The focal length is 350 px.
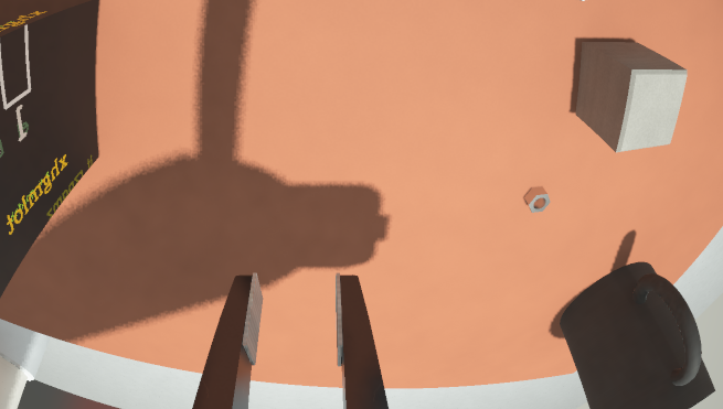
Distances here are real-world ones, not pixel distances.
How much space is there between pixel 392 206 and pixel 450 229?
30mm

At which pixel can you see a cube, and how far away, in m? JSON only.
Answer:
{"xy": [629, 94], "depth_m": 0.079}

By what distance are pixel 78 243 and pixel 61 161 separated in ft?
0.27

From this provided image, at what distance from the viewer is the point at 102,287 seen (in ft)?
0.53

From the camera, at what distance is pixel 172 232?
139 millimetres

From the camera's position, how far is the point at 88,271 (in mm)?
154

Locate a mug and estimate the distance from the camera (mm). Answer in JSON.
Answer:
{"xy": [635, 353], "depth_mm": 145}

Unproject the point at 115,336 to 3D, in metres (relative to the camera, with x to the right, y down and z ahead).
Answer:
(-0.183, 0.098, 0.202)

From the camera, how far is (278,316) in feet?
0.61

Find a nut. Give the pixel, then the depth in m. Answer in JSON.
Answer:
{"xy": [540, 203], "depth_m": 0.139}

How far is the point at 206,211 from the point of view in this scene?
133 millimetres

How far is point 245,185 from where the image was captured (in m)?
0.13

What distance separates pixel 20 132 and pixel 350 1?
0.321ft

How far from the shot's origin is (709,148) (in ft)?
0.41

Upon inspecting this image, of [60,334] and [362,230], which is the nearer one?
[362,230]

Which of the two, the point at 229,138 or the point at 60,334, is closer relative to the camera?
the point at 229,138

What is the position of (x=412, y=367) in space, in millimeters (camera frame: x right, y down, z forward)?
(40, 122, 240)

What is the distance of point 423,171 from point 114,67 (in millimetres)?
117

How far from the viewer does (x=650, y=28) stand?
9.0 centimetres
